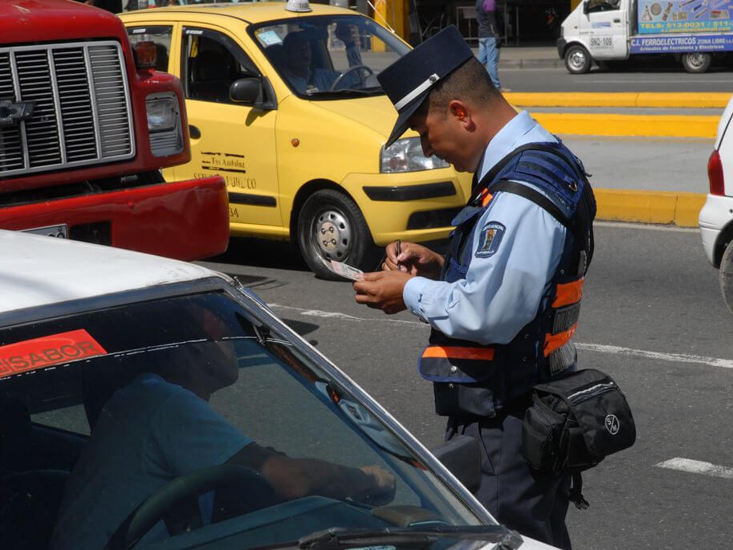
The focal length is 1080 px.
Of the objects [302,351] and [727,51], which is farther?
[727,51]

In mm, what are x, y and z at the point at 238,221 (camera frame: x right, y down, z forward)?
(-1023, -431, 8669)

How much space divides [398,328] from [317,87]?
2.32m

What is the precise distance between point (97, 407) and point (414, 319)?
203 inches

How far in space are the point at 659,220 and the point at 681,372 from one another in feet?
14.5

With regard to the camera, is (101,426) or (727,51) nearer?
(101,426)

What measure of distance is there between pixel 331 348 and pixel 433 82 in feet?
13.1

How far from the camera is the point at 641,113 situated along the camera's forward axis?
55.9 feet

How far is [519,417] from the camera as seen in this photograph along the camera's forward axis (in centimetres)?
268

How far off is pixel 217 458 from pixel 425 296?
2.46 feet

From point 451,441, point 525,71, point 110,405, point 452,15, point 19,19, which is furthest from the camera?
point 452,15

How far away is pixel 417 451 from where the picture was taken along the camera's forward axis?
7.53 ft

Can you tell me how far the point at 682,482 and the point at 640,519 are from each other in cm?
41

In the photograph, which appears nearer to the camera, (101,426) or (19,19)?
(101,426)

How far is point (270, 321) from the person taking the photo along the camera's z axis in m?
2.37

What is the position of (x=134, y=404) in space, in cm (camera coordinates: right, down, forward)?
(-46, 25, 213)

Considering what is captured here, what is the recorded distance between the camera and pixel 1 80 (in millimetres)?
5364

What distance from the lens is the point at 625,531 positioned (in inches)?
162

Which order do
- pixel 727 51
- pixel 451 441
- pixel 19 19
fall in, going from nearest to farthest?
pixel 451 441
pixel 19 19
pixel 727 51

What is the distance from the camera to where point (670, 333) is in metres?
6.60

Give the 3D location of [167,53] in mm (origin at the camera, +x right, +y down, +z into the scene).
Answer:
(-1639, -1824, 8906)

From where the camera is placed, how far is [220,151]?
8.55 metres

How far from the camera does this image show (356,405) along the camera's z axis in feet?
7.70
